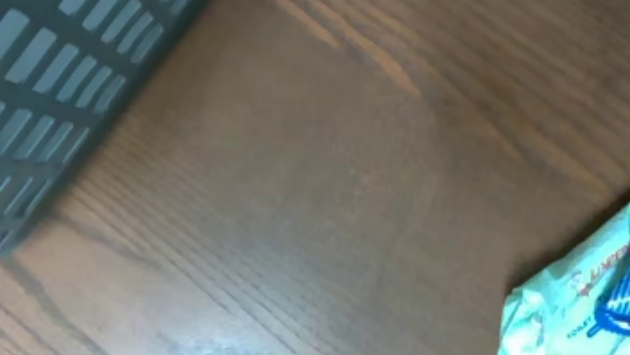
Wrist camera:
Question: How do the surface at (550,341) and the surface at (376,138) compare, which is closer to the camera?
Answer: The surface at (550,341).

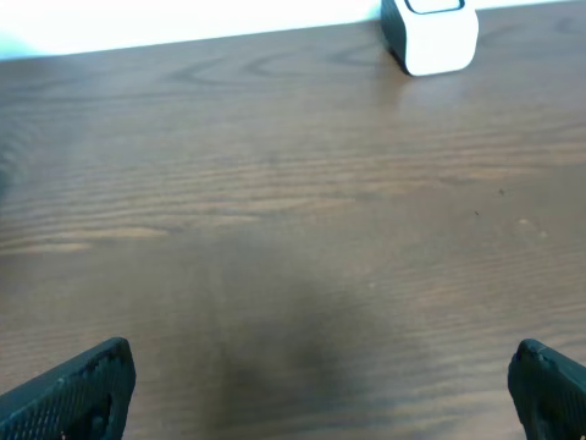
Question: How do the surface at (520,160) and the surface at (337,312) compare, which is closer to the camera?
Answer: The surface at (337,312).

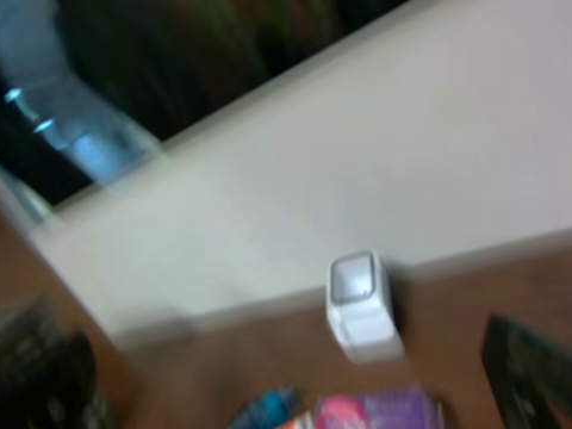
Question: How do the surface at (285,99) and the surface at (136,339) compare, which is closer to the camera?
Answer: The surface at (285,99).

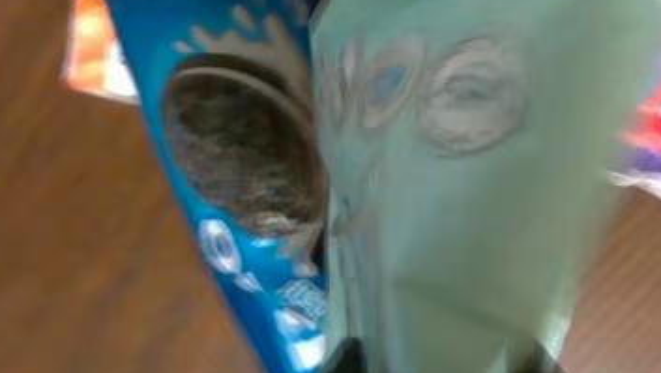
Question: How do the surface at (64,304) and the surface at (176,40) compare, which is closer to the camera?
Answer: The surface at (176,40).

